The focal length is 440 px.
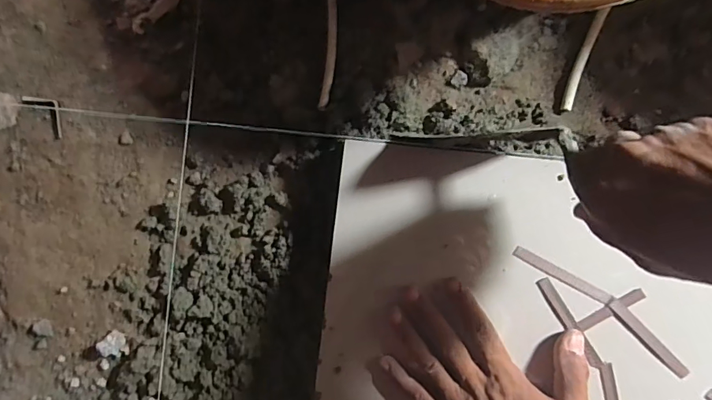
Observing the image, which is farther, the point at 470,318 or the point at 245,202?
the point at 245,202

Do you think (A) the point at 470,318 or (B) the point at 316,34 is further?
(B) the point at 316,34

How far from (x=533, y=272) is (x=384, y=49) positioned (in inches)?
10.24

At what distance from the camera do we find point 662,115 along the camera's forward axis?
411mm

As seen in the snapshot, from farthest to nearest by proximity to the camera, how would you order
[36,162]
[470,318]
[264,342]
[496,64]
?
[36,162]
[264,342]
[496,64]
[470,318]

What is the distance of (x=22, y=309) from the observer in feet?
1.655

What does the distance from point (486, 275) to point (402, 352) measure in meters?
0.100

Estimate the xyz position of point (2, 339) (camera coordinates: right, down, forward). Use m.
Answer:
(-0.415, 0.163, 0.512)

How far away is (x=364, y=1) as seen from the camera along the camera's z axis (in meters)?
0.449

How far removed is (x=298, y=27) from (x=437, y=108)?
0.554 ft

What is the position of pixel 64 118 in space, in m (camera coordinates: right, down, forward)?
(-0.335, -0.094, 0.499)

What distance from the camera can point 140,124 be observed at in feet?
1.606

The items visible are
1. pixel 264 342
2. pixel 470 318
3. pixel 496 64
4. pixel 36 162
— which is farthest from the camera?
pixel 36 162

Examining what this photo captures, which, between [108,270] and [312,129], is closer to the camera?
[312,129]

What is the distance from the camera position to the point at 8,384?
51.0 centimetres

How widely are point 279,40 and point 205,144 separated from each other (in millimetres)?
138

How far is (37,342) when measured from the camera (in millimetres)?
503

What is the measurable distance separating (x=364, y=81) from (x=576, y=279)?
0.271m

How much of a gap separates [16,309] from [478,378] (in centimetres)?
51.7

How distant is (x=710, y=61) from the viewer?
0.408m

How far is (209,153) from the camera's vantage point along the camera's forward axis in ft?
1.573

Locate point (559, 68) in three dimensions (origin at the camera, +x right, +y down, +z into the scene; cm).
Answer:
(19.6, -12.7, 42.4)

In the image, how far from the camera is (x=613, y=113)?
1.353ft
